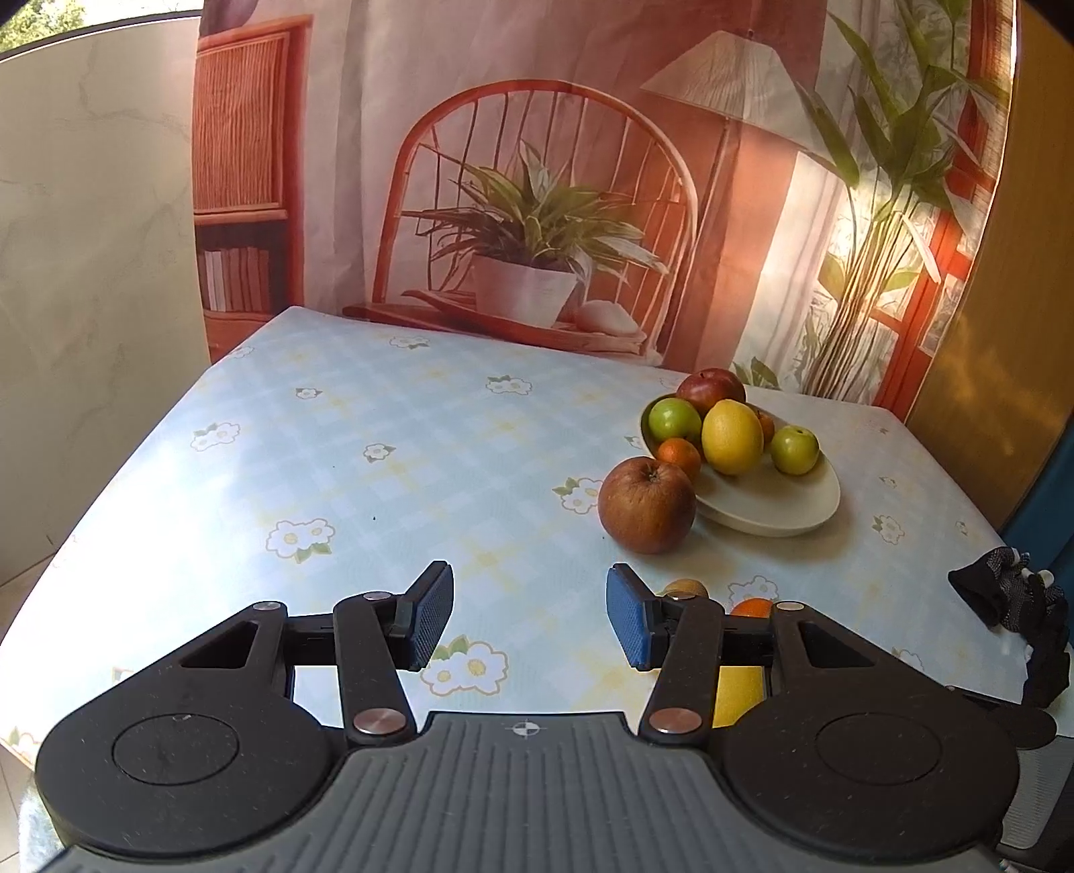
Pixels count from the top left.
From this photo, how wide is the red apple near (646, 504) in mm? Digits only.
65
In the actual world, the white plate near (762, 501) is how far from the red apple near (646, 504) in mm? Digits only.
151
So how far away from us is the green apple near (796, 450) in this picture in mm? Digits only.
407
Say the depth of the white plate near (762, 501). Use mm. Digits only.
389
What depth would a depth sensor at the camera report for the yellow fruit near (732, 438) in mm? Digits only.
380
the depth at the red apple near (646, 504) in mm? Digits only.
305
